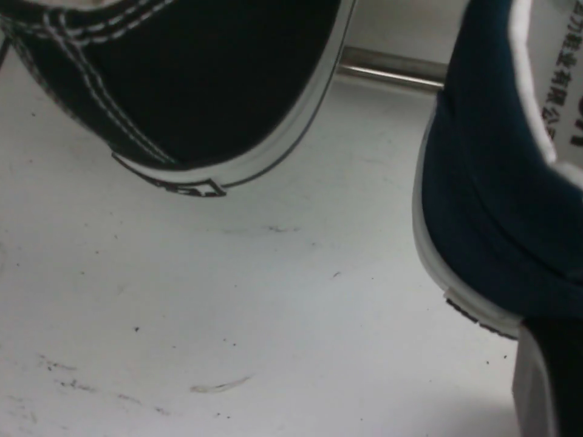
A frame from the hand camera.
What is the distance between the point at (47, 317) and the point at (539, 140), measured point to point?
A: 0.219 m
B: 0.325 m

A

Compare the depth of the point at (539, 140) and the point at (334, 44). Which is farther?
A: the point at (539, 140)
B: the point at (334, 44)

B

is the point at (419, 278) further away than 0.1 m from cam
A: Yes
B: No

A

